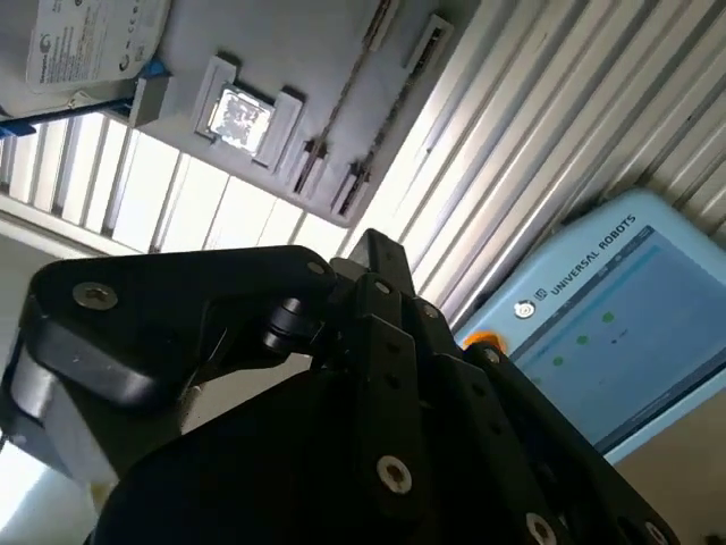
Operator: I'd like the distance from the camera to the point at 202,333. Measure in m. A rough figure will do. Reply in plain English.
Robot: From the lens, the point at 202,333 is about 0.08 metres away.
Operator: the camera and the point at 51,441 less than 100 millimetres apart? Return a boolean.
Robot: true
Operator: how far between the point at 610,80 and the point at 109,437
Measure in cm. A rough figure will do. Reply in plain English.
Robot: Taking depth into account, the point at 610,80 and the point at 109,437 are 36 centimetres apart.
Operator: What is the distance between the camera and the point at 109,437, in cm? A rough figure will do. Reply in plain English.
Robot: In camera coordinates, the point at 109,437 has a depth of 6 centimetres.
